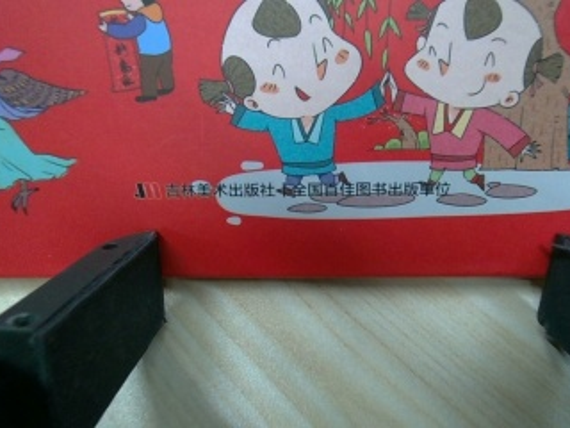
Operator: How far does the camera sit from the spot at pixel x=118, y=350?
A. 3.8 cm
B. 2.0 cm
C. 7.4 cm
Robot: C.
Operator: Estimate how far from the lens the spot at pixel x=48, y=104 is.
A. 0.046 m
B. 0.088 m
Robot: B.
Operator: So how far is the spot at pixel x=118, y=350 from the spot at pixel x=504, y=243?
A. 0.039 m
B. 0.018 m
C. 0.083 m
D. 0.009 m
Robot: C.
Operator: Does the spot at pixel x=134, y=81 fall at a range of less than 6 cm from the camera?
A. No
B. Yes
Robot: A.
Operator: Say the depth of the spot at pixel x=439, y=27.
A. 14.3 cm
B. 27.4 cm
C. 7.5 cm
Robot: C.
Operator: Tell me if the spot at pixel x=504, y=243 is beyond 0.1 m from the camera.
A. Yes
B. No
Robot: B.
